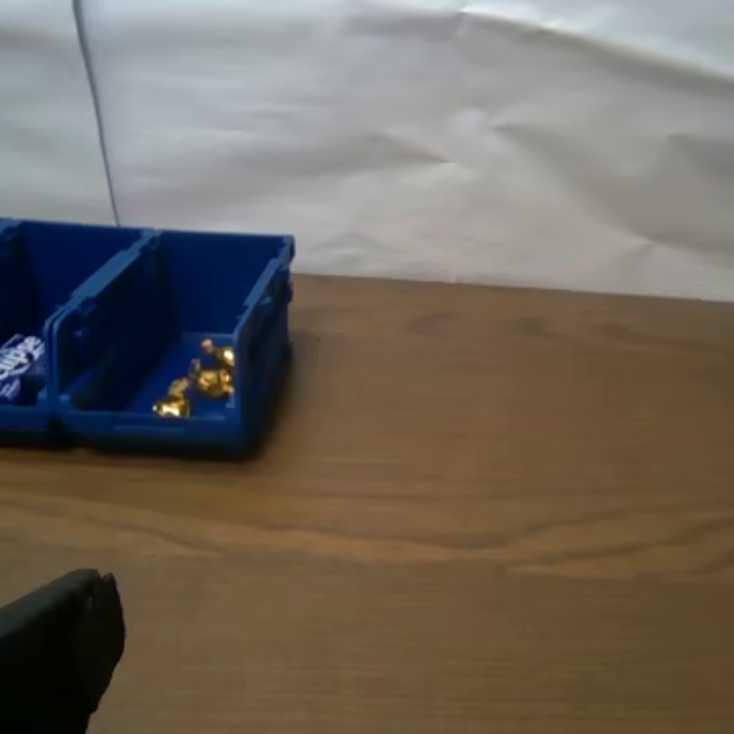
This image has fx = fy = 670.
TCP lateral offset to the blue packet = 0.256 metres to the left
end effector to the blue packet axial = 0.261 metres
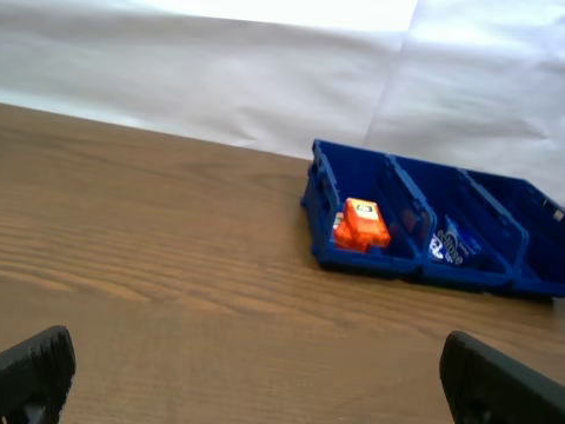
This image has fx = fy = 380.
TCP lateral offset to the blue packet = 0.217 metres to the right
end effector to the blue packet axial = 0.319 metres
